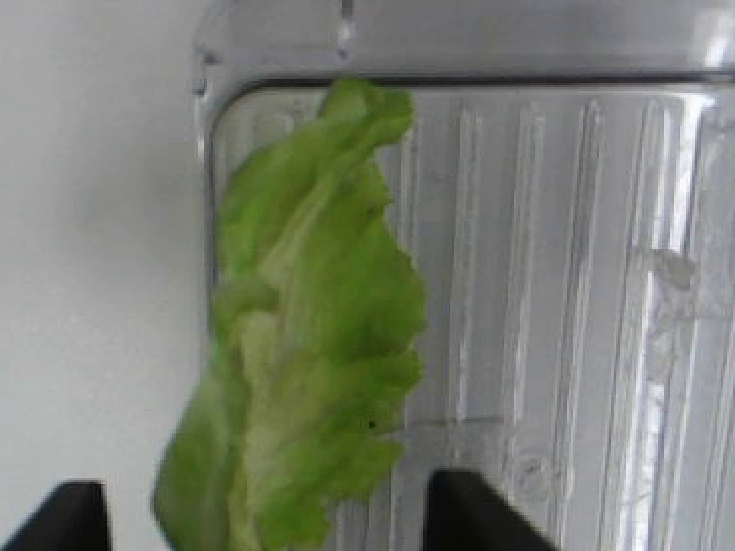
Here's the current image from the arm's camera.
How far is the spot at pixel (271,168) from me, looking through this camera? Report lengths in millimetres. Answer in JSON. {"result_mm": 107}
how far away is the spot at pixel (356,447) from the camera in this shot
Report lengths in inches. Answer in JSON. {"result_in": 7.6}
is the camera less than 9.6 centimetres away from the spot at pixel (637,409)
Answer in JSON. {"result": false}
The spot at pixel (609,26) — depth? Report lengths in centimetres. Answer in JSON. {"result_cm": 18.6}
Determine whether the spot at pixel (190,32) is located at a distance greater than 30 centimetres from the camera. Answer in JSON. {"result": false}
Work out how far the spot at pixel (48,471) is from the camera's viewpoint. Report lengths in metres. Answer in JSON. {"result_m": 0.191}
